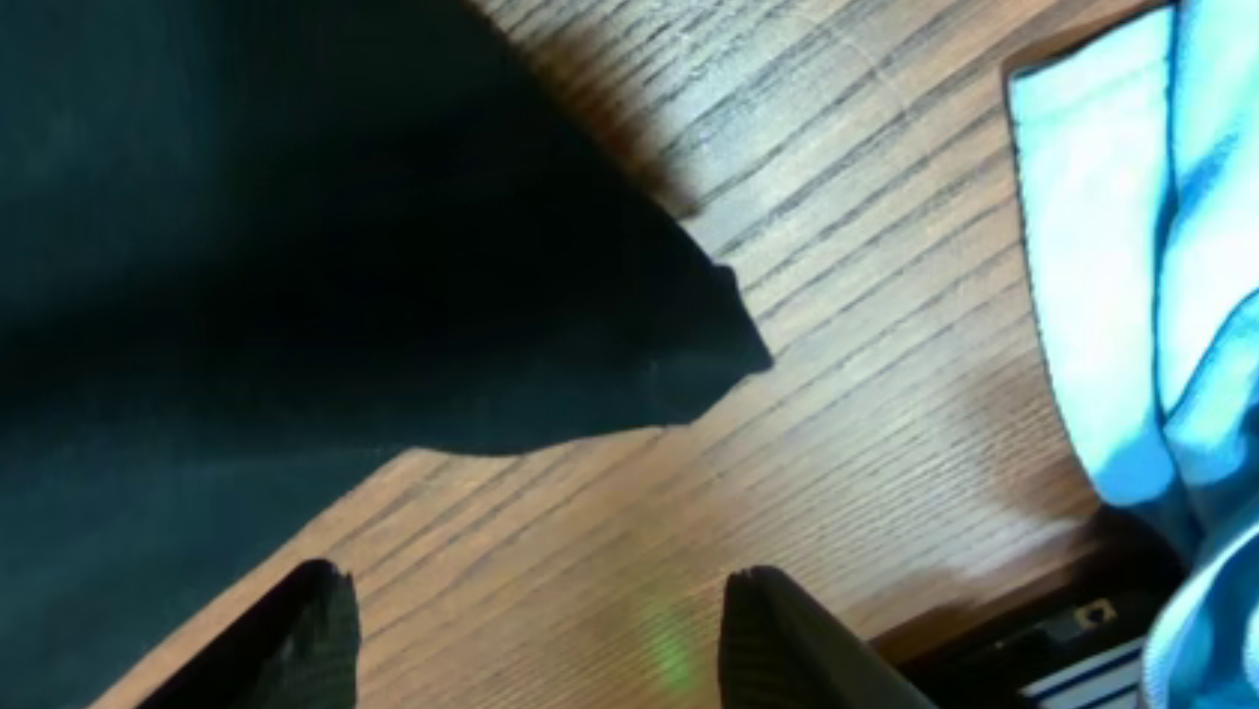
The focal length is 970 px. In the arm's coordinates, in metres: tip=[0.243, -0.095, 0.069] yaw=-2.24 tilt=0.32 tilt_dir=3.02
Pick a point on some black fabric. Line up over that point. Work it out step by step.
Black fabric: at (109, 222)
Spot straight below the gripper: (461, 193)
Gap right in the image ≈ -0.052 m
Gap up in the image ≈ 0.001 m
Image right, in the arm's axes = (cos(yaw), sin(yaw)) = (cos(-2.24), sin(-2.24)) = (-0.620, -0.784)
Image up, in the arm's axes = (-sin(yaw), cos(yaw)) = (0.784, -0.620)
Move = gap right × image right + gap up × image up = -0.052 × (-0.620, -0.784) + 0.001 × (0.784, -0.620) = (0.033, 0.040) m
Goal = tip + move = (0.243, -0.095) + (0.033, 0.040) = (0.276, -0.055) m
Distance to move = √(0.033² + 0.040²) = 0.052 m
Lined up already (within 0.02 m)? 0.052 ≥ 0.02, so no
